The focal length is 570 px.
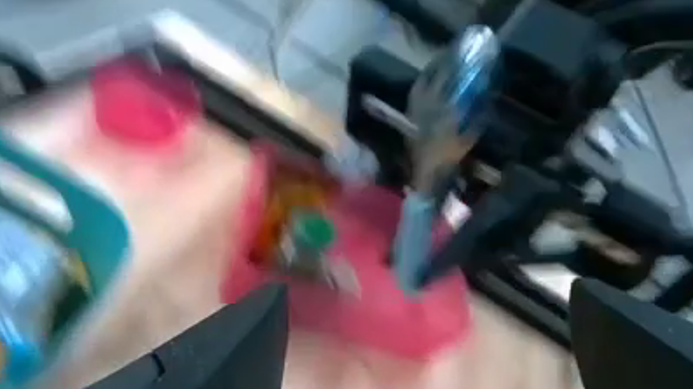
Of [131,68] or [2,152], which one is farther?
[131,68]

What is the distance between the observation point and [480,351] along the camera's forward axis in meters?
0.647

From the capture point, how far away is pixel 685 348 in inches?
2.86

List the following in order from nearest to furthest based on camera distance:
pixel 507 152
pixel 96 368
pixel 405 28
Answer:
pixel 507 152 → pixel 96 368 → pixel 405 28

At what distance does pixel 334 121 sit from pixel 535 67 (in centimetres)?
61.4

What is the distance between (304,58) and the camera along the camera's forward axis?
2884 mm

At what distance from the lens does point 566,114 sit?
0.271 metres

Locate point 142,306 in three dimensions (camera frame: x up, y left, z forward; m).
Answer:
(-0.096, 0.174, 0.492)

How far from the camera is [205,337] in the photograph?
8.1 cm

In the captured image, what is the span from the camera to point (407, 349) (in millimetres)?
570

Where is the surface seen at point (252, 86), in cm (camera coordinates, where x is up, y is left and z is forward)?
(15.5, 13.4, 82.3)

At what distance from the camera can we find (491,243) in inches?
10.56

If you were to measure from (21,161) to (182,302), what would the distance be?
0.598 ft

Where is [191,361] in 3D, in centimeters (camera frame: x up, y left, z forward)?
(-2.1, 2.0, 7.3)

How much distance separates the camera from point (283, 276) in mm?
505

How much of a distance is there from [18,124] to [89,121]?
7.0 centimetres

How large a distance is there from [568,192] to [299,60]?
8.842 feet

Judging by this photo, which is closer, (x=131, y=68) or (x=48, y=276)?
(x=48, y=276)

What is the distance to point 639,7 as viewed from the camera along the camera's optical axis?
0.922 feet

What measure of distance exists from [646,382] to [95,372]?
43.7 centimetres

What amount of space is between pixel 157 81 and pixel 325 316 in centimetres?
36.8

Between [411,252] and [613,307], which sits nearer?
[613,307]

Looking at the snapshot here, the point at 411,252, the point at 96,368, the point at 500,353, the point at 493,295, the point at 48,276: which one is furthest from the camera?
the point at 493,295
